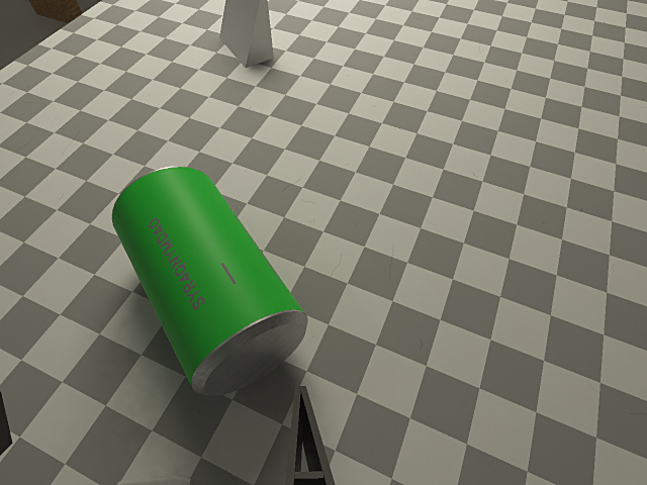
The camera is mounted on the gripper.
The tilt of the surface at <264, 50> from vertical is 0 deg.
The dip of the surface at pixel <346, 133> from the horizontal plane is 0 deg.
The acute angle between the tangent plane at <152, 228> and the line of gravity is 66 deg.
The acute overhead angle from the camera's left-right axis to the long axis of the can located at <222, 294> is 56 deg.
